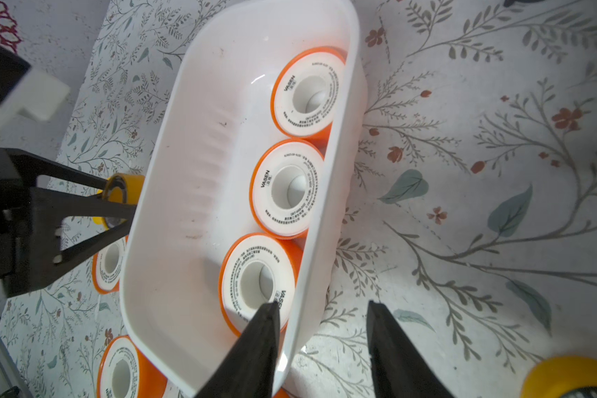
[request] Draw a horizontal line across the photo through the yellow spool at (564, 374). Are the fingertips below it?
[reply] No.
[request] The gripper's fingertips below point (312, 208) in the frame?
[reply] Yes.
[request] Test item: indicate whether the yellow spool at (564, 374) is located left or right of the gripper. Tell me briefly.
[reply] To grasp the yellow spool at (564, 374), the jaws have to slide right.
